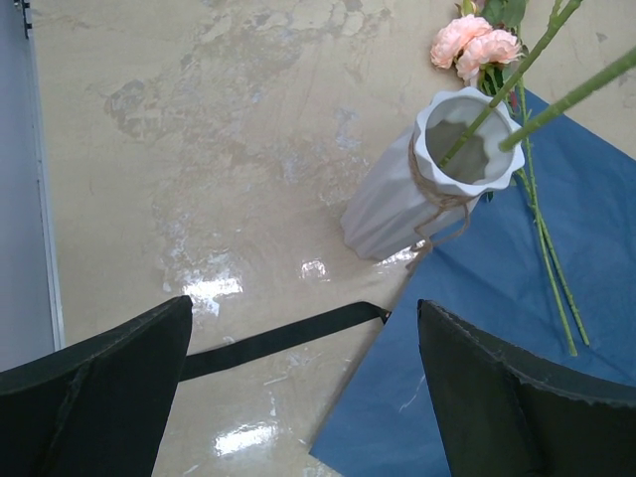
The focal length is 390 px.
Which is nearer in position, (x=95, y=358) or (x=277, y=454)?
(x=95, y=358)

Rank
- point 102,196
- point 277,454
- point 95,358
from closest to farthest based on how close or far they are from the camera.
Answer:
point 95,358, point 277,454, point 102,196

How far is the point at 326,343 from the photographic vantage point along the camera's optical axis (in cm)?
43.2

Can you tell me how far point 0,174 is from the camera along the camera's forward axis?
15.61 inches

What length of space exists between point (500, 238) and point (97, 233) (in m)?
0.47

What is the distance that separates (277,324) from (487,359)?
0.36 meters

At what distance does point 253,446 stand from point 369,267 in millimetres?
229

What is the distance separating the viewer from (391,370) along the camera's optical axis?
1.401 ft

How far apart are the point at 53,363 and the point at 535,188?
0.53 m

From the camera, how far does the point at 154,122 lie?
457mm

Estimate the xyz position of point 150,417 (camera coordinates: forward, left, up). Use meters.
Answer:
(0.111, 0.051, -0.051)

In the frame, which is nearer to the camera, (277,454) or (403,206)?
(403,206)

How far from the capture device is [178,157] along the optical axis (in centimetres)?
45.3

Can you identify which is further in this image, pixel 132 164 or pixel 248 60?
pixel 248 60

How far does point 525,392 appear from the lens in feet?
0.23

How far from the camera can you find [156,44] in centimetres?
47.7

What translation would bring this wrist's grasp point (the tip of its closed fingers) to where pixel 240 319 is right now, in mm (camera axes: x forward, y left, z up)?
(278, 84, -61)

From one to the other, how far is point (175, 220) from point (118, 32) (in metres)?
0.25

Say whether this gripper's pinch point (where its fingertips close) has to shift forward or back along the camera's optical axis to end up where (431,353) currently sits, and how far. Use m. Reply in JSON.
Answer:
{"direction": "back", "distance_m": 0.020}

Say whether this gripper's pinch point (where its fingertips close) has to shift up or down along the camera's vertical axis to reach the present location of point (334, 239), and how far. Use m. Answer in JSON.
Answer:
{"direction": "up", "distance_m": 0.026}

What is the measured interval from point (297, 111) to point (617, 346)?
1.608 feet

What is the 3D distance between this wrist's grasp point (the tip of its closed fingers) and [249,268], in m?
0.30

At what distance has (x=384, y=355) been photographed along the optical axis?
42.8 cm

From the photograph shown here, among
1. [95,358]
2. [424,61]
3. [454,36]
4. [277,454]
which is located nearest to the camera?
[95,358]

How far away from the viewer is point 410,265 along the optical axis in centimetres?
46.2

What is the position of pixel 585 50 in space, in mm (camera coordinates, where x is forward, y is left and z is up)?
(558, -381, 279)

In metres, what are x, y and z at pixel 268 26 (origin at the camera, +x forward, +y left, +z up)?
(0.501, 0.072, 0.281)
